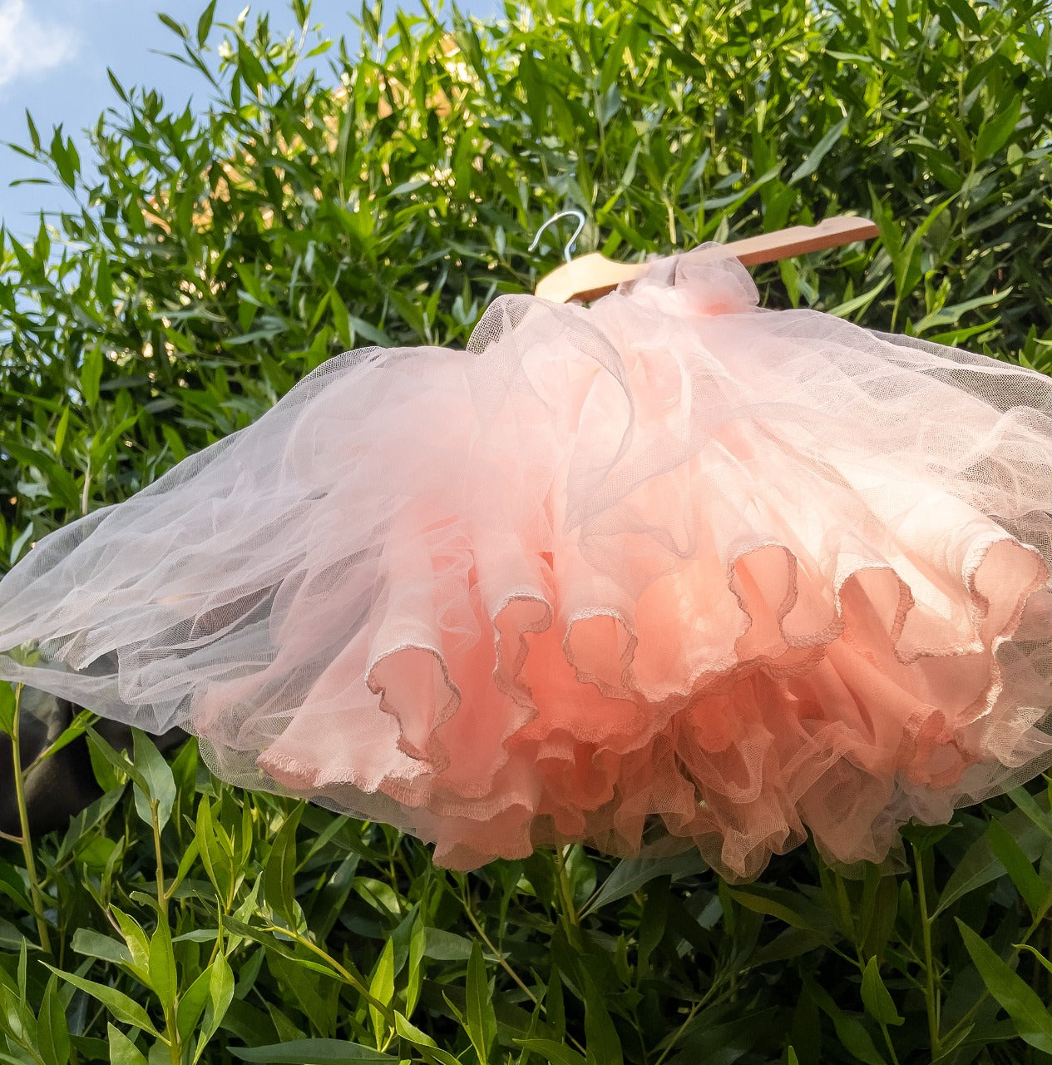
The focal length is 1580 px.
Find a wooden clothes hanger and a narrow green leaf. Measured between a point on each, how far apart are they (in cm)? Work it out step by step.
Wooden clothes hanger: at (748, 253), depth ≈ 164.4 cm
Narrow green leaf: at (283, 870), depth ≈ 145.9 cm
Offset across the image ≈ 75.4 cm
Depth offset = 164.4 - 145.9 = 18.5 cm
Distance = sqrt(offset across the image^2 + depth offset^2) = sqrt(75.4^2 + 18.5^2) = 77.6 cm
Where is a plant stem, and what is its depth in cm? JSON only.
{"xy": [26, 829], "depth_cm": 164.3}
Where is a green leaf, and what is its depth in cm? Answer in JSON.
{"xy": [643, 875], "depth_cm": 155.3}
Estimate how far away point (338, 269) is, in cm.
209.9
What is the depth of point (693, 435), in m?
1.329
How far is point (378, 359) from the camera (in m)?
1.520
